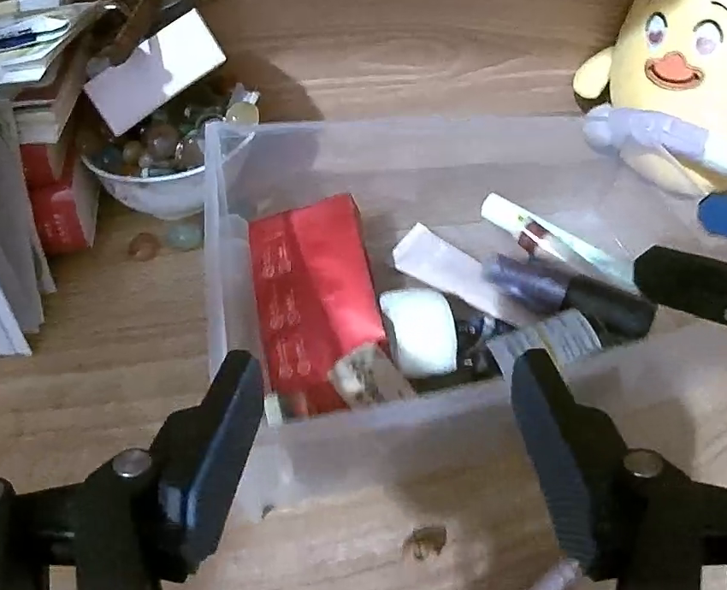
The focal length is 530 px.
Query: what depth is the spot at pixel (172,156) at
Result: 25 cm
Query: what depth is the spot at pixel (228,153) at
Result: 24 cm
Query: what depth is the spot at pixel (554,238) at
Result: 25 cm
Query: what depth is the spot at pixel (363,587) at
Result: 18 cm
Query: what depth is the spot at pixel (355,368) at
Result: 21 cm
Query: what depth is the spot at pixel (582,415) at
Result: 9 cm
